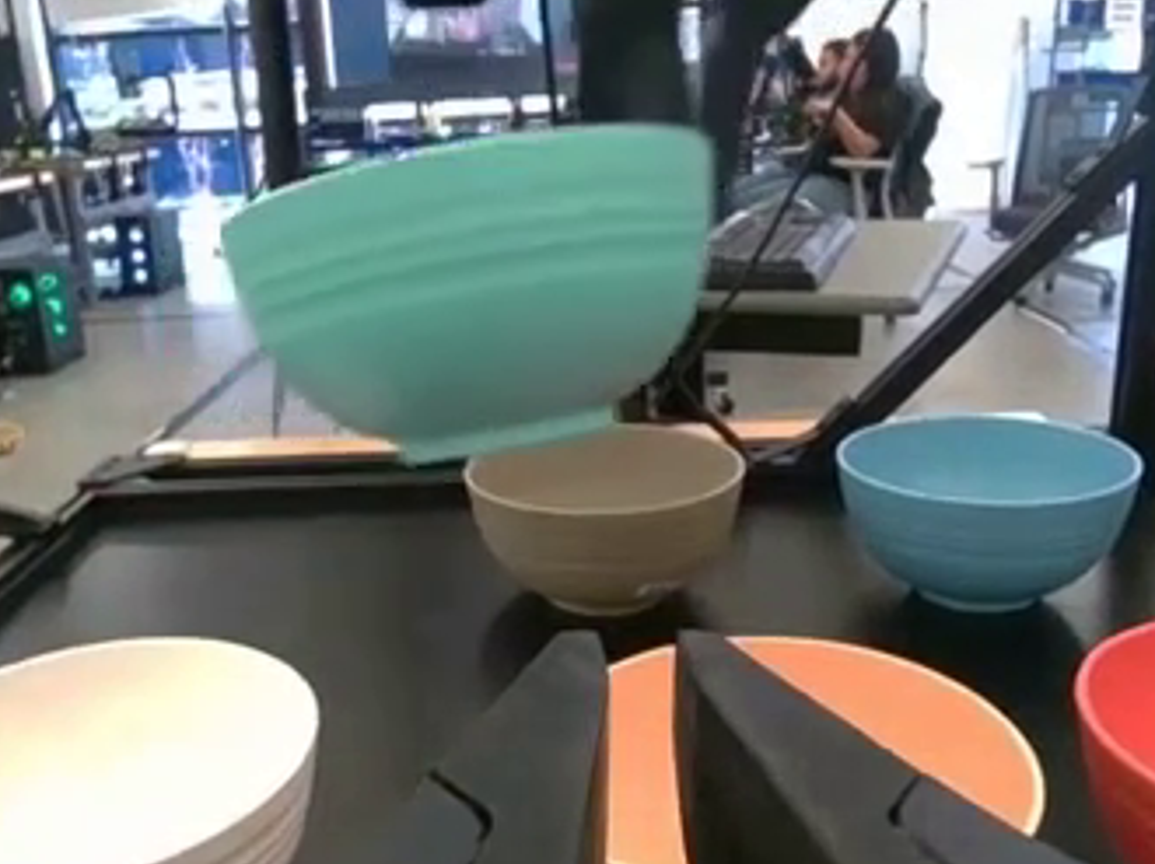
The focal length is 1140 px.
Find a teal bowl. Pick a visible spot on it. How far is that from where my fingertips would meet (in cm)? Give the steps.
Where the fingertips would meet: at (642, 691), depth ≈ 11.0 cm
Teal bowl: at (474, 281), depth ≈ 28.8 cm
Forward = object depth - fingertip depth = 28.8 - 11.0 = 17.8 cm
Right of the fingertips ≈ -2.6 cm
Down from the fingertips ≈ -7.3 cm
Straight-line distance = √(forward² + right² + down²) = √(17.8² + (-2.6)² + (-7.3)²) = 19.4 cm
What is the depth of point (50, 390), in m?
4.266
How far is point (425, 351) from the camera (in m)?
0.301
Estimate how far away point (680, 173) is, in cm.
30.1
